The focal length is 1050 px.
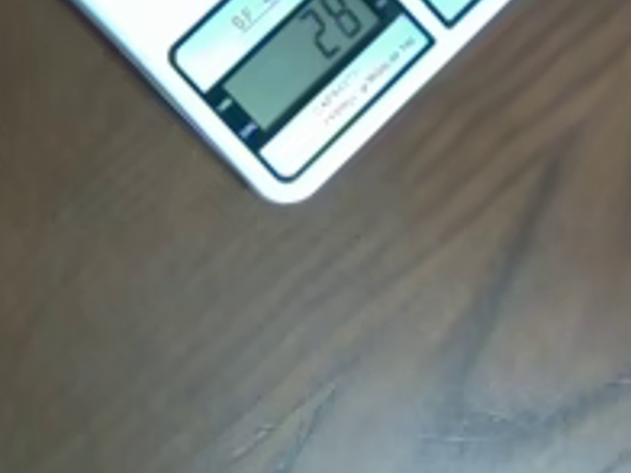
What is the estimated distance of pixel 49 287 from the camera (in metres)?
0.323

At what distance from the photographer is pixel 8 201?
0.322 meters

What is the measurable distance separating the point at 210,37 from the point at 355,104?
50 mm

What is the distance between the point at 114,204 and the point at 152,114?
32 mm

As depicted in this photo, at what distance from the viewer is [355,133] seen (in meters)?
0.331

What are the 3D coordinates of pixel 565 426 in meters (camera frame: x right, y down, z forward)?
(0.078, 0.060, 0.352)

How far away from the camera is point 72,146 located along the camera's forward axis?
1.076 ft

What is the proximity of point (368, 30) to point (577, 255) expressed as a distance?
101 mm

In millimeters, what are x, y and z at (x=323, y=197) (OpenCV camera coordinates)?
(1, -13, 343)

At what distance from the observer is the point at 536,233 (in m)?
0.356

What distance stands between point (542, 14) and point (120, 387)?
18.7cm

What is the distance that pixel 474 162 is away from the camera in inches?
13.94

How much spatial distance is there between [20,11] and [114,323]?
0.106 metres

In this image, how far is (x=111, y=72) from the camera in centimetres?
33.3

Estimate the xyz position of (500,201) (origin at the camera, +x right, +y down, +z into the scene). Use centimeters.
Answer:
(5.9, -1.2, 35.5)

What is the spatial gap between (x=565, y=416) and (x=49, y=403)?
164 millimetres

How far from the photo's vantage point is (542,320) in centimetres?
35.4

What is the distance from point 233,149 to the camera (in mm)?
320
